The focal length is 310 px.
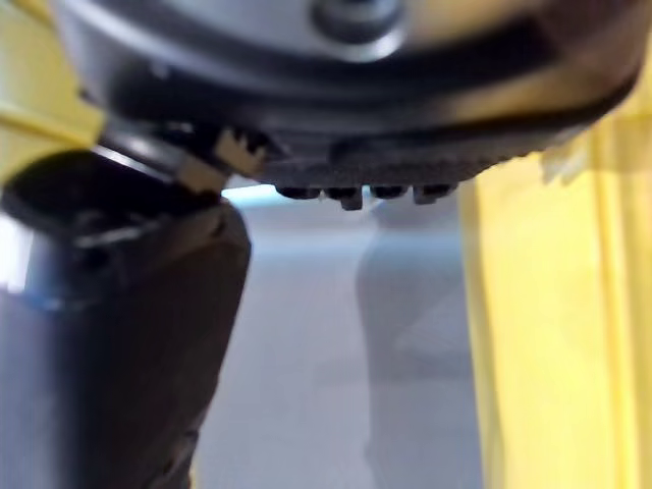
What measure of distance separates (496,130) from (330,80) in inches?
1.13

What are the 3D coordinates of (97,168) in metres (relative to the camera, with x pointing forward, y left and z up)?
(0.045, 0.034, 0.012)

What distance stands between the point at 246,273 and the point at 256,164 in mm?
23

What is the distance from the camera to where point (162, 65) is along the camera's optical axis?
0.144 feet

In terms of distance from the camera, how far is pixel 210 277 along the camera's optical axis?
5.6 cm

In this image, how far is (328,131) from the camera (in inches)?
2.01

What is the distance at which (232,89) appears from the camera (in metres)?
0.04

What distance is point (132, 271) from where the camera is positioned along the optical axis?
0.04 m

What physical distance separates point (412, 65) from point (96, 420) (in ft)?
0.23

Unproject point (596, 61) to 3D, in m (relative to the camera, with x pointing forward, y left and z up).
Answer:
(0.046, -0.040, 0.029)

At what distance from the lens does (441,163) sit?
2.40 inches

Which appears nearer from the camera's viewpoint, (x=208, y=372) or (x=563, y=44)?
(x=563, y=44)

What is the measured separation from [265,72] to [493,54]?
0.109 ft

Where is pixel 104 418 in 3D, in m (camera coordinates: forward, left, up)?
(0.045, 0.034, -0.025)

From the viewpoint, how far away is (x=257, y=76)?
0.144ft

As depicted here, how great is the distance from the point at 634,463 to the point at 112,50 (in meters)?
0.24

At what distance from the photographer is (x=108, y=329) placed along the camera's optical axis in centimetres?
4.1

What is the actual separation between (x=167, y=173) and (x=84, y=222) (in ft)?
0.05

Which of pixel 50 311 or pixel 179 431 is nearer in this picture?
pixel 50 311

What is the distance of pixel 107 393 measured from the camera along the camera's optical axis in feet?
0.14

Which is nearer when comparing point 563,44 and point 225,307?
point 563,44
